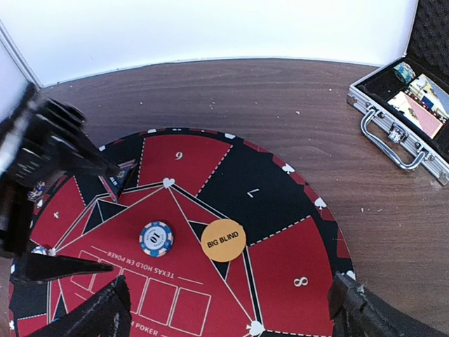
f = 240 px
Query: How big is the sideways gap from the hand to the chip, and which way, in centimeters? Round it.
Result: left 8 cm
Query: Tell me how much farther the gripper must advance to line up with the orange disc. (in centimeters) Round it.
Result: 13 cm
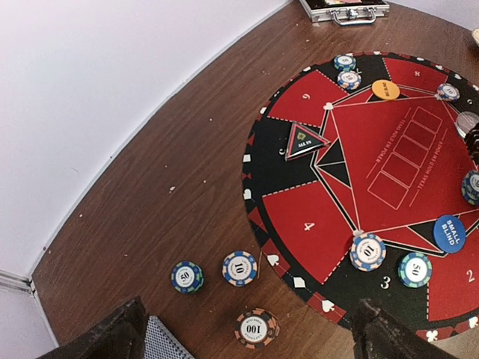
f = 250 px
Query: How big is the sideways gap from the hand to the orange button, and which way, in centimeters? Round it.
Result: right 23 cm
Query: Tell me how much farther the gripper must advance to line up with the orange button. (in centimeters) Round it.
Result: 33 cm
